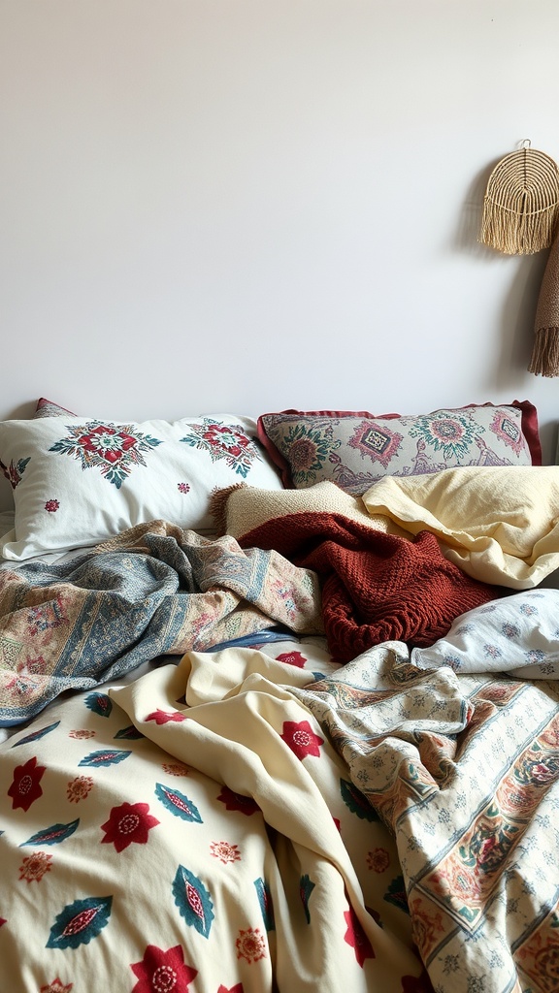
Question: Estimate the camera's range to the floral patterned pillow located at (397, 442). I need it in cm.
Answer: 289.4 centimetres

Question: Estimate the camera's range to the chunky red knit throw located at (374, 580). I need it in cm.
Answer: 224.5 centimetres

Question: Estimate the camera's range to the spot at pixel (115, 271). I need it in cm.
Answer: 293.9 centimetres

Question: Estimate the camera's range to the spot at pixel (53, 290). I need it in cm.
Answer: 289.2 centimetres

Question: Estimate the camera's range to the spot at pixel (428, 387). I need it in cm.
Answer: 338.5 centimetres

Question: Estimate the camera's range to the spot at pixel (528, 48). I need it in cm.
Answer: 323.1 centimetres

